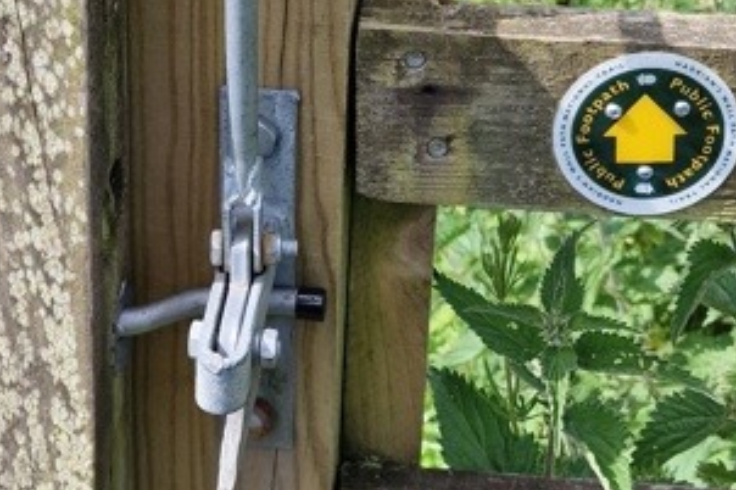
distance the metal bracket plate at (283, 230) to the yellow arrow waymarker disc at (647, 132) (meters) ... 0.163
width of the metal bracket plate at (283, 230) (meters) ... 0.033
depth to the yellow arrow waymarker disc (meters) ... 0.843
